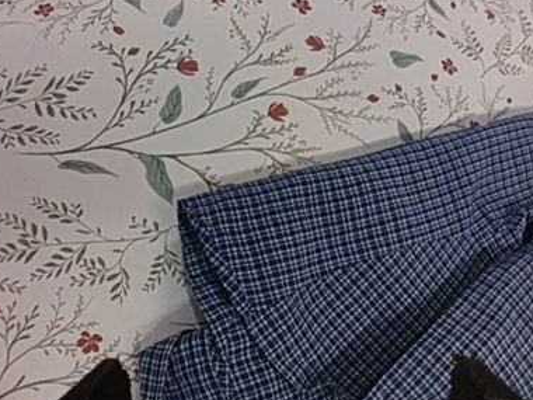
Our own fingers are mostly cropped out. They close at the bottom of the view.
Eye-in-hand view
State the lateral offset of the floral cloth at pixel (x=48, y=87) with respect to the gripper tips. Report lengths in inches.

6.7 inches left

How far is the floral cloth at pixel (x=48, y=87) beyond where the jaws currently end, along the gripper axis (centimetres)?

23.2 centimetres

